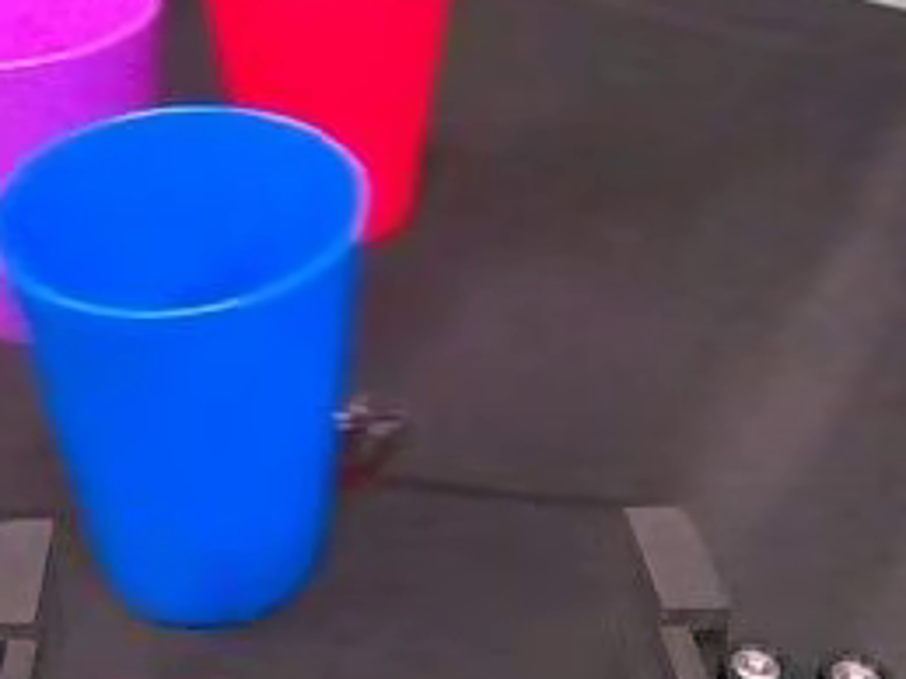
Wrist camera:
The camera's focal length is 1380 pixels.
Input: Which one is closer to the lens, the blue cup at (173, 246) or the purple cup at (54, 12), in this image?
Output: blue cup
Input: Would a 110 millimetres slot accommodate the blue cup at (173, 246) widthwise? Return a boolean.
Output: true
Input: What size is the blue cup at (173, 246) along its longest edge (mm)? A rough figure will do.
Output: 95
